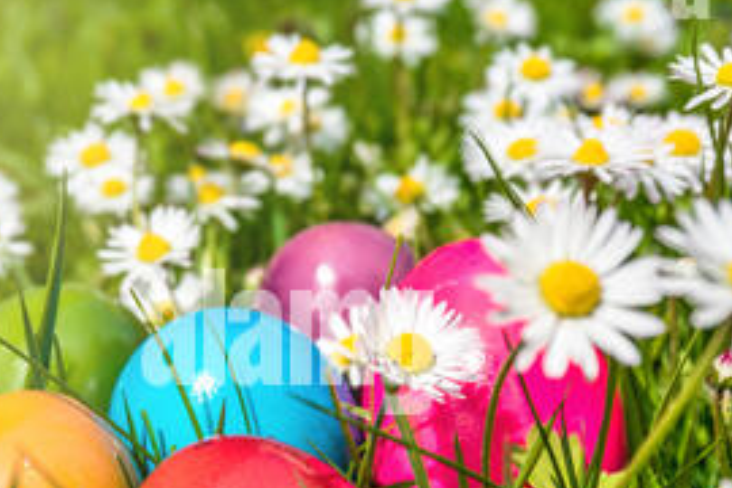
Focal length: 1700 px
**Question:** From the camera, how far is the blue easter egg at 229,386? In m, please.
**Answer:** Roughly 0.296 m.

